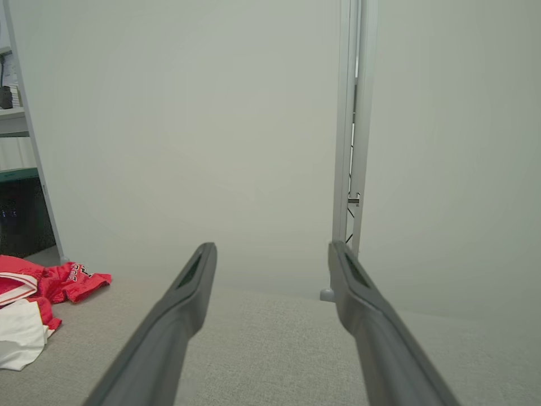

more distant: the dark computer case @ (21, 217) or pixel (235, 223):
dark computer case @ (21, 217)
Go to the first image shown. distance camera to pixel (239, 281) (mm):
787
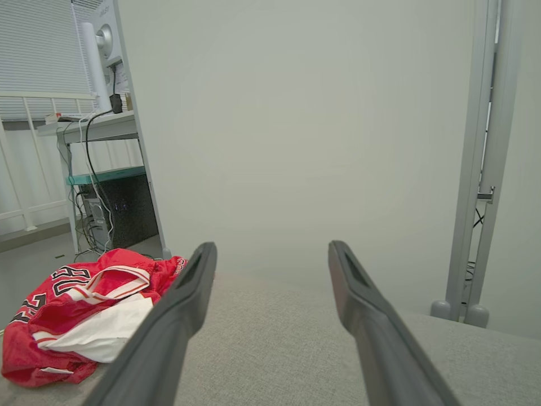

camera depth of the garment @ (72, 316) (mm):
302
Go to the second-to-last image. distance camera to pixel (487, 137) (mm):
556
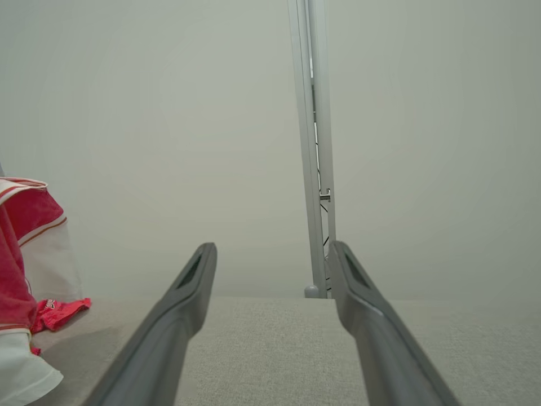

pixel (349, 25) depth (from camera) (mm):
594
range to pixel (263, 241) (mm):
729
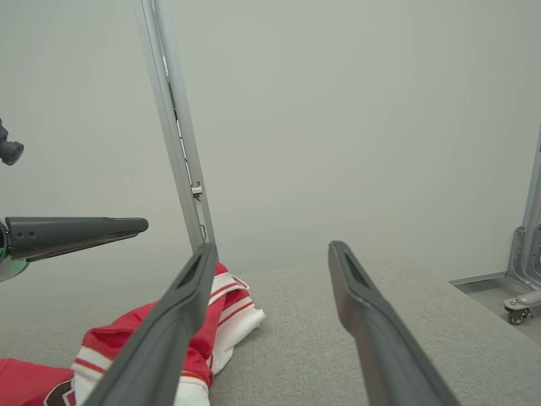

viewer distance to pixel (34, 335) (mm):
370
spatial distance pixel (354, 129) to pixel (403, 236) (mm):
345
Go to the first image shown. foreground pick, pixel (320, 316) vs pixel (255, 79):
pixel (320, 316)
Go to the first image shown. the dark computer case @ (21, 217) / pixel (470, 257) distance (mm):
2127
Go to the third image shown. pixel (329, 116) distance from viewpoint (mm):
642
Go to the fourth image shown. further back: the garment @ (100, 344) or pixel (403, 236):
pixel (403, 236)
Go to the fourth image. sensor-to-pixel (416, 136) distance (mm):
740
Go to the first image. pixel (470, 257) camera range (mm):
604
